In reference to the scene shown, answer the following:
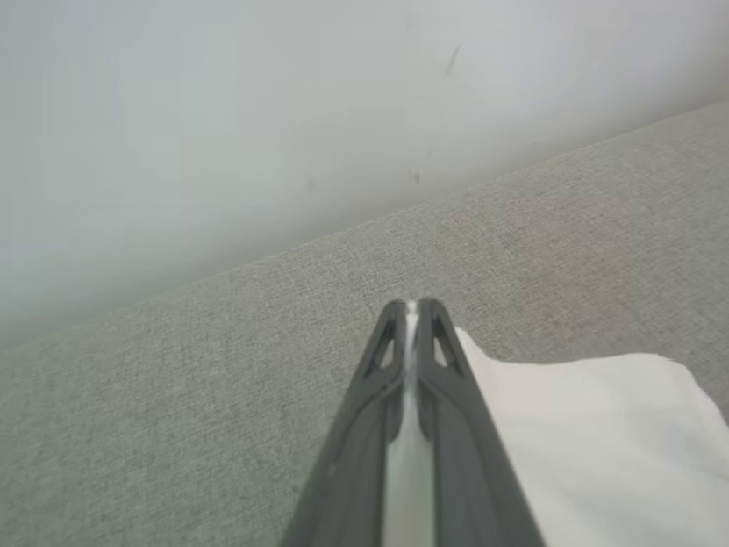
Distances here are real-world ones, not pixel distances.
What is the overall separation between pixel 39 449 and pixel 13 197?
0.634 ft

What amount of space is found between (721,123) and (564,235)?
0.16m

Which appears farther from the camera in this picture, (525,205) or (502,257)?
(525,205)

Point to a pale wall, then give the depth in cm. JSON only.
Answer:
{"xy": [107, 97], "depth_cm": 25.9}

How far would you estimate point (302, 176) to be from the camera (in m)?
0.34

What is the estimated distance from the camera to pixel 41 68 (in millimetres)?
238

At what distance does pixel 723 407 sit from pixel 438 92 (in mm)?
280

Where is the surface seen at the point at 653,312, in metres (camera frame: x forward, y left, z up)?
(0.162, -0.118, -0.015)

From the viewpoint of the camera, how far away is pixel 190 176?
1.011 feet

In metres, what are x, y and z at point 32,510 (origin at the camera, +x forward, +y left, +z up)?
(0.132, 0.101, -0.072)

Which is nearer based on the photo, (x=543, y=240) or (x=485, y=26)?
(x=543, y=240)

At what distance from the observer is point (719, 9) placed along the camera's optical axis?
14.62 inches

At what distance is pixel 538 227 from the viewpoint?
0.20 metres

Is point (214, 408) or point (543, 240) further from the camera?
point (543, 240)

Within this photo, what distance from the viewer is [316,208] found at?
0.36m

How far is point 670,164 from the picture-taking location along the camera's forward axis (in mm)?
231

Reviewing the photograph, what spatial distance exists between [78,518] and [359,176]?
0.943ft

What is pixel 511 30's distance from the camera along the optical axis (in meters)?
0.32
